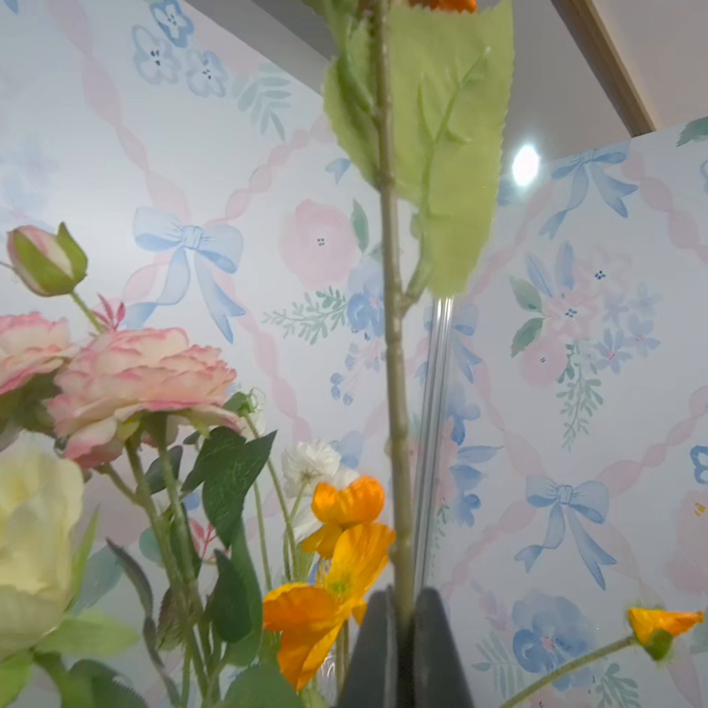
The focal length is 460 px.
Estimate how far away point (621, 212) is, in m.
0.77
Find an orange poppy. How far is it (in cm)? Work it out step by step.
Pixel: (345, 507)
Edge pixels: (311, 507), (368, 523)
Span in pixels = √((368 − 311)² + (523 − 507)²) = 59 px
True span ≈ 3.3 cm
Distance from the camera = focal length × true span ÷ span in pixels = 460 × 3.3 ÷ 59 = 25.7 cm
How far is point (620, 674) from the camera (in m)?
0.69
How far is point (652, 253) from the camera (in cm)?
72.6
